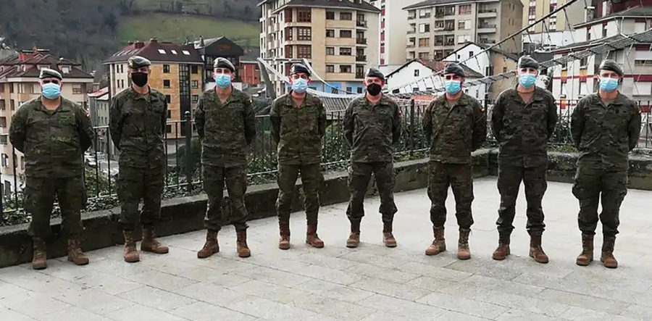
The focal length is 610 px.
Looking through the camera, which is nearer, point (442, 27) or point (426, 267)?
point (426, 267)

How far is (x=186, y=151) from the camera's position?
681cm

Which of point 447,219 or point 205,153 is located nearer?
point 205,153

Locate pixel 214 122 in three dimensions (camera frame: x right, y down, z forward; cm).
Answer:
(-101, -34, 555)

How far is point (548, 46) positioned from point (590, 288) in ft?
112

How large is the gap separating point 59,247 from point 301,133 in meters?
2.41

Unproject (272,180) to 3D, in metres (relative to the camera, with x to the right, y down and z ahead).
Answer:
(-0.66, 0.24, 7.61)

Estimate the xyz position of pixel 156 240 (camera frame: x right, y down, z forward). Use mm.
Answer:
(-1642, 780, 5938)

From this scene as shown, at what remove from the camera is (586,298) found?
4.41m

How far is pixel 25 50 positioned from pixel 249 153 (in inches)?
343

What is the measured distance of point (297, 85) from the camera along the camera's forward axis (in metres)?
5.80

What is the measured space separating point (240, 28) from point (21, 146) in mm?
44735

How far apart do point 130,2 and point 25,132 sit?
90.5 ft

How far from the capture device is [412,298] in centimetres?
441

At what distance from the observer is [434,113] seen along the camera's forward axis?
222 inches

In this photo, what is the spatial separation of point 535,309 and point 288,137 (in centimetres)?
274

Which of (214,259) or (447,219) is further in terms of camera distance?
(447,219)

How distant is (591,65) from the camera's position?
3112 cm

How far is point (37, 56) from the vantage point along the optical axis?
11422mm

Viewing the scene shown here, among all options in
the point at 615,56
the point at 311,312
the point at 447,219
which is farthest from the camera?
the point at 615,56

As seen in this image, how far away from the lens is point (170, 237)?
632 cm

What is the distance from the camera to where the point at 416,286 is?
4695 millimetres

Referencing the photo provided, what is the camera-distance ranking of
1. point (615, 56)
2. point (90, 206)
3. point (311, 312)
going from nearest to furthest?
point (311, 312)
point (90, 206)
point (615, 56)
